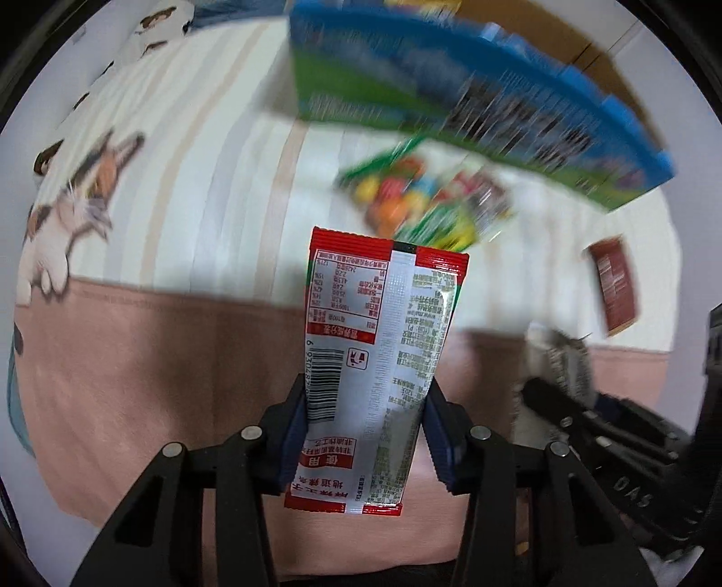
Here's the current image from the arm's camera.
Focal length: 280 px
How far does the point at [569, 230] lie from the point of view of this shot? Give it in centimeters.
22.8
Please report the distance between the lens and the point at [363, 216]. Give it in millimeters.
208
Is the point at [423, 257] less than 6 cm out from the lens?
no
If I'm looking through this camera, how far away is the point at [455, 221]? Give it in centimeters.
20.6
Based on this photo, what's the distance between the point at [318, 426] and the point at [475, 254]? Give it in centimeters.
18.3
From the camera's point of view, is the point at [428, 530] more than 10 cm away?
yes
